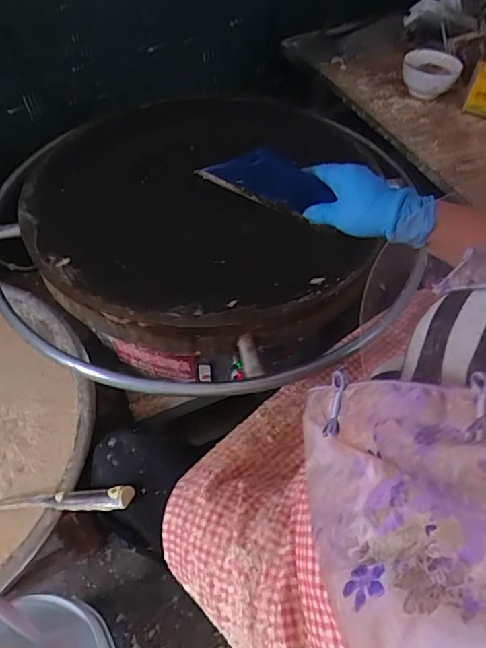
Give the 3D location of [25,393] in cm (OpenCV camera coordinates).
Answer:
(-35.8, 11.5, 81.3)

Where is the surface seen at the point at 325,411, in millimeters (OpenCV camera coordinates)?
(52, 55, 311)

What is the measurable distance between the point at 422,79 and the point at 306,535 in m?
0.853

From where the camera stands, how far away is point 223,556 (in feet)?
1.678

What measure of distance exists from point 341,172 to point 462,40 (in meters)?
0.736

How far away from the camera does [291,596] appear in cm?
46.8

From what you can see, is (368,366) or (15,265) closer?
(368,366)

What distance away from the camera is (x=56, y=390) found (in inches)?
32.23

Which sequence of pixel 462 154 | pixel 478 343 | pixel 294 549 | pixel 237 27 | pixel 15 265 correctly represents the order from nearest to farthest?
pixel 478 343, pixel 294 549, pixel 462 154, pixel 15 265, pixel 237 27

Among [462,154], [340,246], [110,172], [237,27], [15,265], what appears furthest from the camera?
[237,27]

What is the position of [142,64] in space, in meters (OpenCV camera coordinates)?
(-0.222, -0.574, 1.090)

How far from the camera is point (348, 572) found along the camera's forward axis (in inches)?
9.56

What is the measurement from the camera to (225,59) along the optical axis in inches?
46.34

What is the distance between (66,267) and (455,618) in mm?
621

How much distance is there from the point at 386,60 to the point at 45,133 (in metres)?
0.826

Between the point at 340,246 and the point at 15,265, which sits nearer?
the point at 340,246

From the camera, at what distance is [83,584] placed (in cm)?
95.0

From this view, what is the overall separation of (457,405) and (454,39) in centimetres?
104.4

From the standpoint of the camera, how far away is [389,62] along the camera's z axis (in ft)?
3.422

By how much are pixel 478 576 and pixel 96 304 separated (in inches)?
21.25

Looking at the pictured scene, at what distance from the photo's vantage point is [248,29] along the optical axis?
116.2 centimetres

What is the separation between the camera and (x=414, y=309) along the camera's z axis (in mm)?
734
